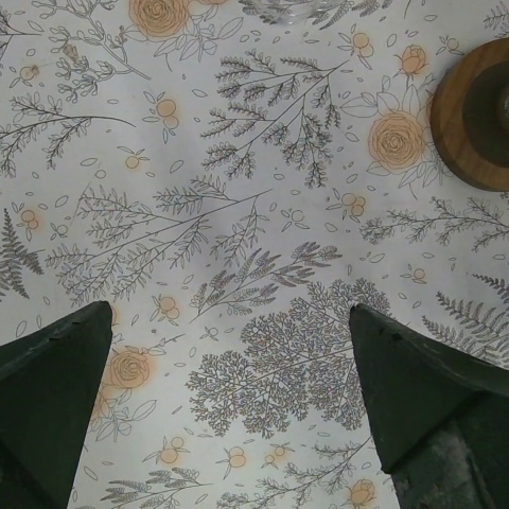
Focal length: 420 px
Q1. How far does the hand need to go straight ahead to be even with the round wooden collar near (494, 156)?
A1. 5.7 inches

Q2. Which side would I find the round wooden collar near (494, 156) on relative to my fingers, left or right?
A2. Right

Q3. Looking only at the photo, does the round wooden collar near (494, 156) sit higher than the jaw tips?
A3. Yes

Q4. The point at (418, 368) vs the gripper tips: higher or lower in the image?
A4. Lower

